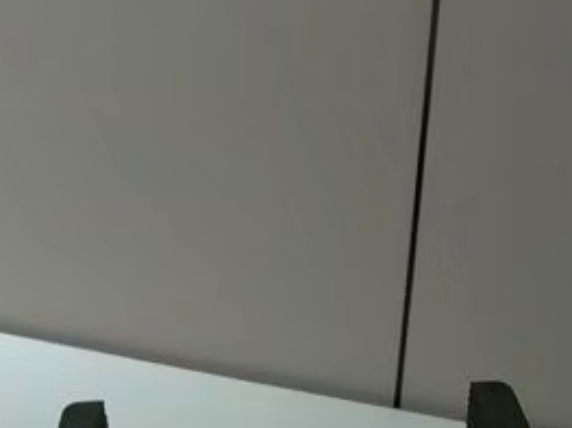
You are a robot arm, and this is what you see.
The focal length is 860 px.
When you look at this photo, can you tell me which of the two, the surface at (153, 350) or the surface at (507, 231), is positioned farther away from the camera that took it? the surface at (153, 350)
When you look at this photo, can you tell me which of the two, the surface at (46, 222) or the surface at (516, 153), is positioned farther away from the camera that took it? the surface at (46, 222)
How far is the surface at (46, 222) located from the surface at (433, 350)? about 288 mm
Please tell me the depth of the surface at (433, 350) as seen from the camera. about 566 mm
